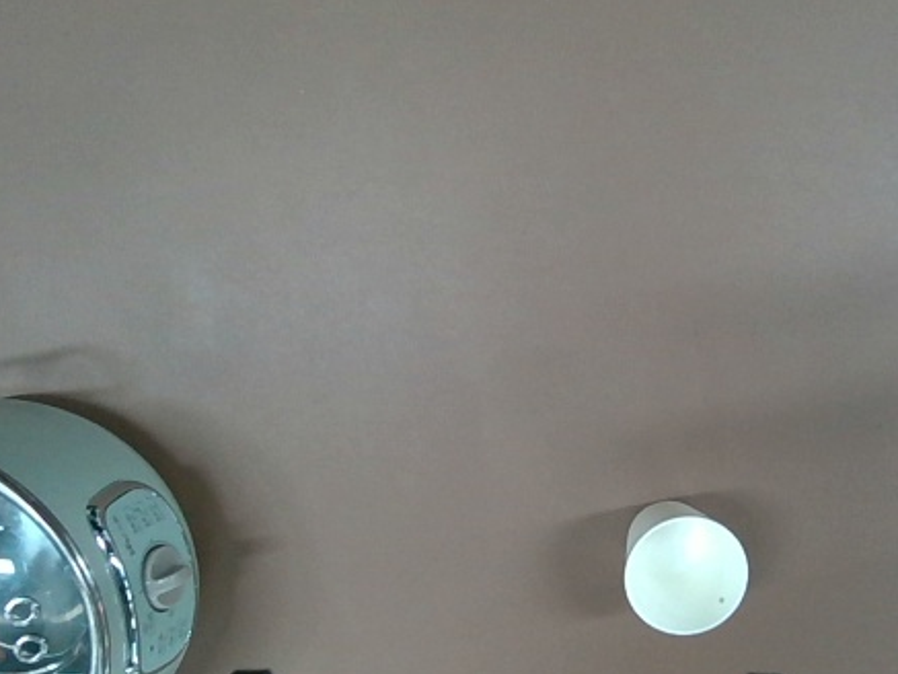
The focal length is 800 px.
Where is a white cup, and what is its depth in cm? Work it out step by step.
Pixel: (687, 566)
Endpoints: (625, 568), (746, 568)
Size in pixels = 746 - 625 = 121 px
True size ≈ 7.6 cm
Distance from the camera = focal length × true size / size in pixels = 800 × 7.6 / 121 = 50.2 cm
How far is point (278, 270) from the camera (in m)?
0.55
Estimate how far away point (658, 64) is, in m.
0.53
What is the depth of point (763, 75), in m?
0.54
